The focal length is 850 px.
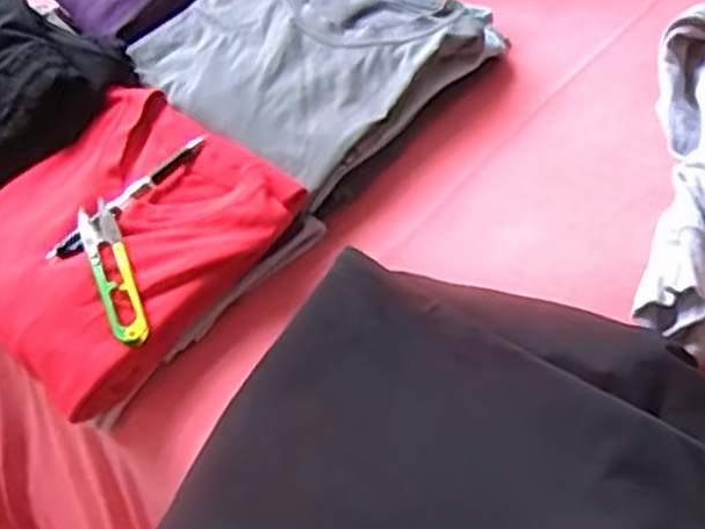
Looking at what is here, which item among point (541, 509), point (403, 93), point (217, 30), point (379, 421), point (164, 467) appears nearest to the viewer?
point (541, 509)

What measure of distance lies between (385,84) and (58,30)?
12.77 inches

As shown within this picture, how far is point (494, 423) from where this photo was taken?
501mm

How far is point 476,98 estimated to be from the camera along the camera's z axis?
0.726 meters

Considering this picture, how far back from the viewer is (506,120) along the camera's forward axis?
0.706 meters

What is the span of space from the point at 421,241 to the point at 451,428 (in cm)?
17.7

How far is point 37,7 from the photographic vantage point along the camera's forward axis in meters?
0.816

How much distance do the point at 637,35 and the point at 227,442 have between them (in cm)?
49.5

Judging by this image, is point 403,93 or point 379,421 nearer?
point 379,421

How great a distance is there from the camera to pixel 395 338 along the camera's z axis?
1.815ft

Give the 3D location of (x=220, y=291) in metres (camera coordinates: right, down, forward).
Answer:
(-0.094, 0.019, 0.624)

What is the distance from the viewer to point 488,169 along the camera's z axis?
0.673m

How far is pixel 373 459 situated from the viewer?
0.511m

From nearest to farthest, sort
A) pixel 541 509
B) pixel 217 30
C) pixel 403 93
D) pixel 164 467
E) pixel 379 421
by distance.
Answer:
pixel 541 509, pixel 379 421, pixel 164 467, pixel 403 93, pixel 217 30

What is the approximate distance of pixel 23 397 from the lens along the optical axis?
76.0 centimetres

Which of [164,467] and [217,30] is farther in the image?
[217,30]

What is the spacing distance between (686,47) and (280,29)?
348 mm

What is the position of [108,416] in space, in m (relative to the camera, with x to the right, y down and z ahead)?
(-0.171, 0.107, 0.623)

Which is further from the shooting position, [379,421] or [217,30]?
[217,30]

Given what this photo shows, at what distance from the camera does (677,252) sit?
52.6 cm

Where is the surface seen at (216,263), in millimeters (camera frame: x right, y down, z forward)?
(-95, -1, 614)

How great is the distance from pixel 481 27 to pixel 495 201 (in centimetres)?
17.3

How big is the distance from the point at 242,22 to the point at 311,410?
15.49 inches
